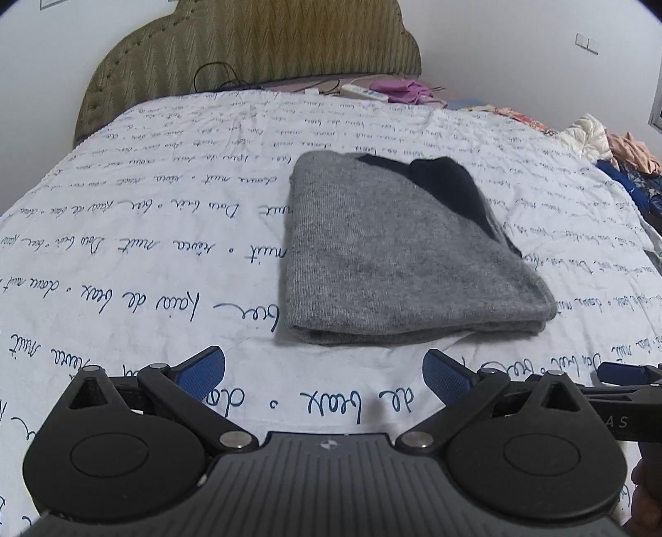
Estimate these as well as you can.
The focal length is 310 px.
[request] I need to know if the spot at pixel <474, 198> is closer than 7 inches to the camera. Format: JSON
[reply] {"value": false}
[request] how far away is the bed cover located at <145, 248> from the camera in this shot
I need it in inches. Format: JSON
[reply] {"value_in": 9.8}
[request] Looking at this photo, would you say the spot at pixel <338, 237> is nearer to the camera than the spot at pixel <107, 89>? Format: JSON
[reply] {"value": true}
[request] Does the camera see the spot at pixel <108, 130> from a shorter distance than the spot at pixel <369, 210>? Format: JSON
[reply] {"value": false}
